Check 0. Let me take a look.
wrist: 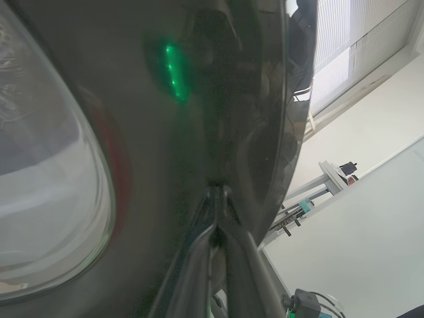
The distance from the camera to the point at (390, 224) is 131 cm.
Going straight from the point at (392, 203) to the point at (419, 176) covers 23 cm.
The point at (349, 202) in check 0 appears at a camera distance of 149 cm.
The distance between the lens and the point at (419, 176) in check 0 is 127 cm.
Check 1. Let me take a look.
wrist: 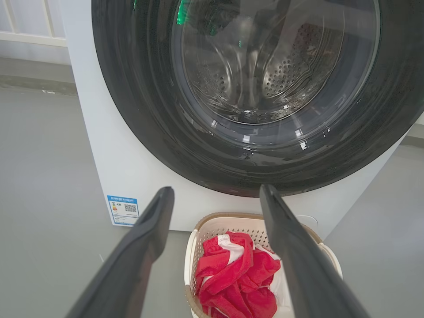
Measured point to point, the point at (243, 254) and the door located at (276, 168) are 18 cm apart.
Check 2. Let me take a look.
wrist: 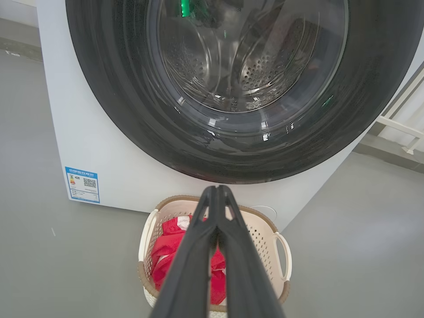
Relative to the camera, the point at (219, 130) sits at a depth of 46 cm.
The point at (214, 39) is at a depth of 39 cm.
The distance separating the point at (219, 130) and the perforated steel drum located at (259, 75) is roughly 13 cm.
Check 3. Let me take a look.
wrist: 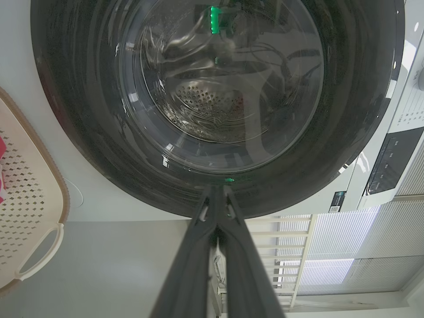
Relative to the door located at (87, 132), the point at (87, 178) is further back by 11 cm.
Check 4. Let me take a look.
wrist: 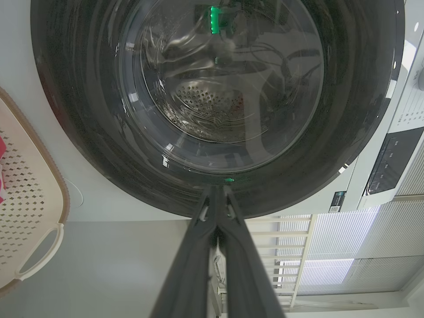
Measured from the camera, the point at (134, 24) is 33 cm away.
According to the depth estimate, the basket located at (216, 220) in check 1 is 53 cm from the camera.
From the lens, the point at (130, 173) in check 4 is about 42 cm away.
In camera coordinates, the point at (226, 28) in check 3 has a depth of 34 cm.
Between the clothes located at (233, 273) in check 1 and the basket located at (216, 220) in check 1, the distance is 14 cm.
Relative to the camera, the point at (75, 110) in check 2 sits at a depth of 45 cm.
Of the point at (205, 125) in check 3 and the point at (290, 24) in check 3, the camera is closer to the point at (290, 24) in check 3.
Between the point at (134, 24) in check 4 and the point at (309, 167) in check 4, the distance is 37 cm.
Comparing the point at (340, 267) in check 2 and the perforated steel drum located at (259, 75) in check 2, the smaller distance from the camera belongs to the perforated steel drum located at (259, 75) in check 2.
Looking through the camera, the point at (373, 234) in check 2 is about 83 cm away.
